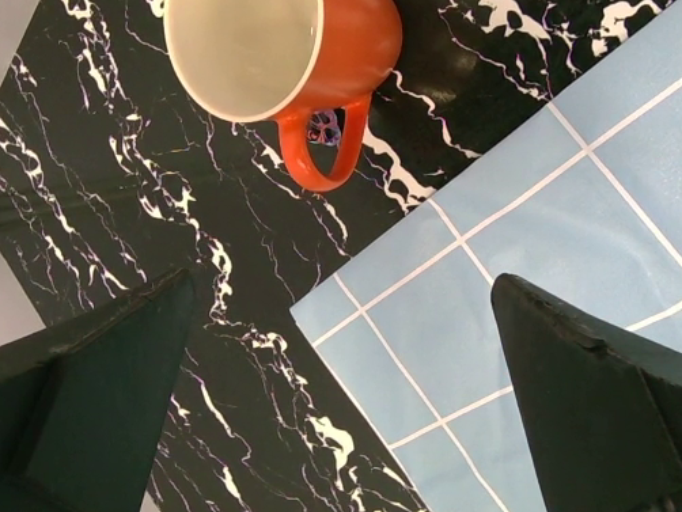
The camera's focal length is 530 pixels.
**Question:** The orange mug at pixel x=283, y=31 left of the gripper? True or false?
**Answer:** true

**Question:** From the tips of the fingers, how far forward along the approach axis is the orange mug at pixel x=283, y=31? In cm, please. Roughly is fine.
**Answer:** About 18 cm along the axis.

